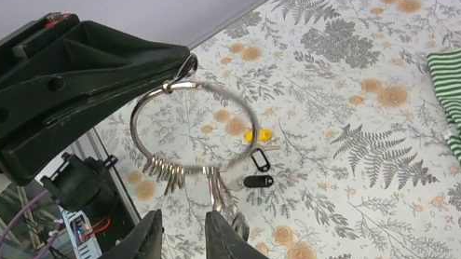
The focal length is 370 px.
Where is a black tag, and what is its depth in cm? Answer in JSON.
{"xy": [260, 182], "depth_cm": 59.5}
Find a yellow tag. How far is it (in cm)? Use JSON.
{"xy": [264, 134], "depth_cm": 63.7}
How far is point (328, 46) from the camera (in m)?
0.694
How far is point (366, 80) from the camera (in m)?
0.630
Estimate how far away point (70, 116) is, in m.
0.212
